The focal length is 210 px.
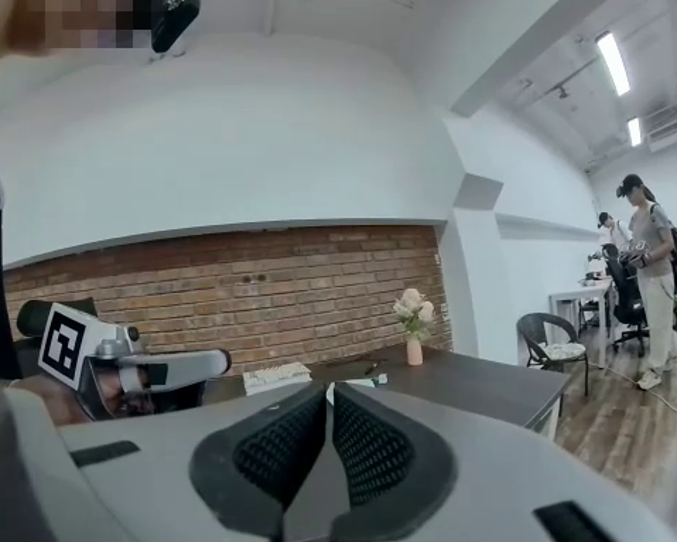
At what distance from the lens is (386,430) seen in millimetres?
66

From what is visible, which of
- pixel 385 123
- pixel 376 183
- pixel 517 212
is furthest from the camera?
pixel 517 212

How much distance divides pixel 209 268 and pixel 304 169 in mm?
651

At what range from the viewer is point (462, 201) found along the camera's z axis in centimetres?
113.8

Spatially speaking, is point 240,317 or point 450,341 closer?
point 240,317

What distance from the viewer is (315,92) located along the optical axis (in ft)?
3.55

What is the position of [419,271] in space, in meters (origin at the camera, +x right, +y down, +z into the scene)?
(0.479, -0.001, 1.224)

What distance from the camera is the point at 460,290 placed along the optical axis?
1.15 meters

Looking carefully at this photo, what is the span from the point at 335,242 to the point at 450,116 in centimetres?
109.5

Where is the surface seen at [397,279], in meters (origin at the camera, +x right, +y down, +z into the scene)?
(0.333, 0.047, 1.171)

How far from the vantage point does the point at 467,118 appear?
115.0cm

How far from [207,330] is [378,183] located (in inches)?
43.77

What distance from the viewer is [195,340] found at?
83.2 centimetres

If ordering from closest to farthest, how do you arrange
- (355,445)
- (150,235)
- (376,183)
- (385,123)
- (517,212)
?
1. (355,445)
2. (150,235)
3. (376,183)
4. (385,123)
5. (517,212)

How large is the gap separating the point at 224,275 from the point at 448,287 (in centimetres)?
124.9

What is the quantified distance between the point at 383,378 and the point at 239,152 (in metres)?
1.14

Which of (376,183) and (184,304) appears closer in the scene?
(184,304)

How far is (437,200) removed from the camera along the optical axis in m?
1.19

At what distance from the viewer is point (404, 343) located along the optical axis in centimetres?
109.2

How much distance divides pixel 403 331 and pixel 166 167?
57.69 inches

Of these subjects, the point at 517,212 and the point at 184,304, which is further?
the point at 517,212

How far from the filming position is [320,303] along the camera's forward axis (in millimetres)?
1026

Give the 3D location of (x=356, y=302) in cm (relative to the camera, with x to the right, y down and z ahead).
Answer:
(9.4, 15.9, 108.1)
